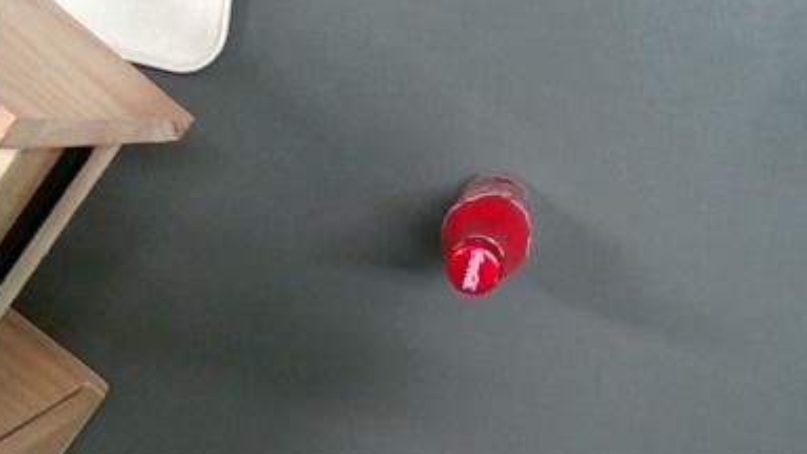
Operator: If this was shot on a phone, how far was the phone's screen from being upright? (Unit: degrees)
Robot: 75°
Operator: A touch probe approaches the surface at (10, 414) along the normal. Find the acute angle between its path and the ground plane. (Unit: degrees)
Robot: 2°
